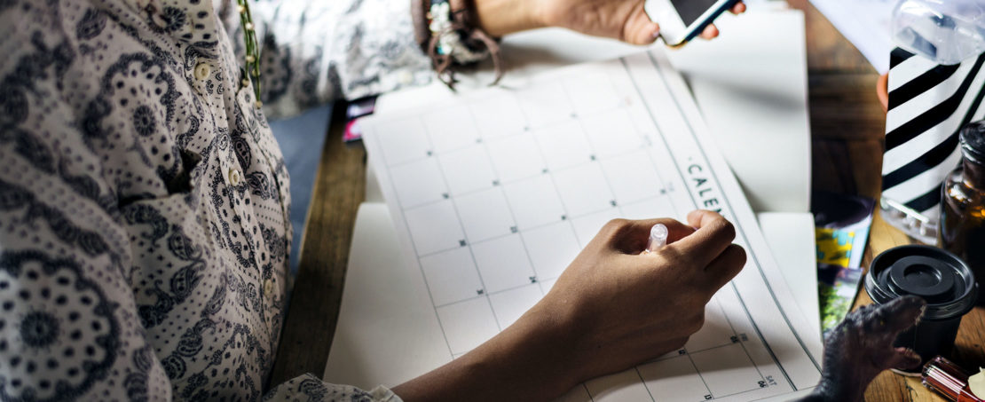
The black lid jar near <928, 286> less wide than 1 inch? no
distance camera the black lid jar near <928, 286>
Answer in a sentence. I'd estimate 27.7 inches.
